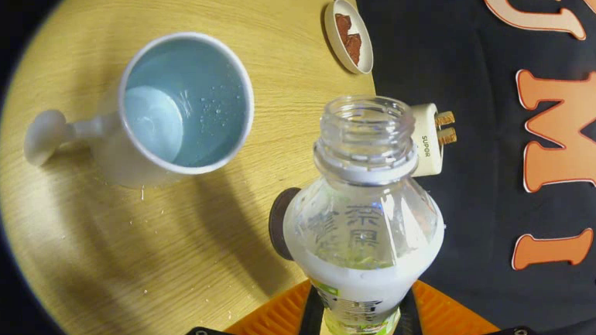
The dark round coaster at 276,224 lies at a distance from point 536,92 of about 667 millimeters.
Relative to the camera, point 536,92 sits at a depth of 388 millimeters.
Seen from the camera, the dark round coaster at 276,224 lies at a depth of 293 millimeters.
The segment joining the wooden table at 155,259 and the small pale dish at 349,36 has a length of 583 millimeters.
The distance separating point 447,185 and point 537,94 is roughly 383 millimeters.
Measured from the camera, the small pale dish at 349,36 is 503 millimeters away.
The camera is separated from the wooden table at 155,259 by 175 millimeters.
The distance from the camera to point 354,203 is 76 millimeters.
